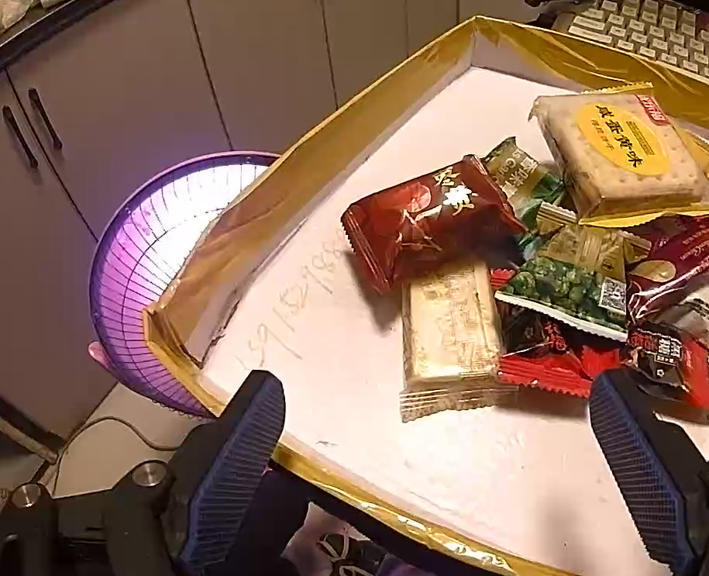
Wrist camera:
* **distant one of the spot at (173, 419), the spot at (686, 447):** spot at (173, 419)
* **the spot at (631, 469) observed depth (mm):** 82
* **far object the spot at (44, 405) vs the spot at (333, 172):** spot at (44, 405)
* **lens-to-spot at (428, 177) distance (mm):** 194
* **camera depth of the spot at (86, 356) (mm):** 923
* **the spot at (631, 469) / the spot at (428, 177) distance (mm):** 143
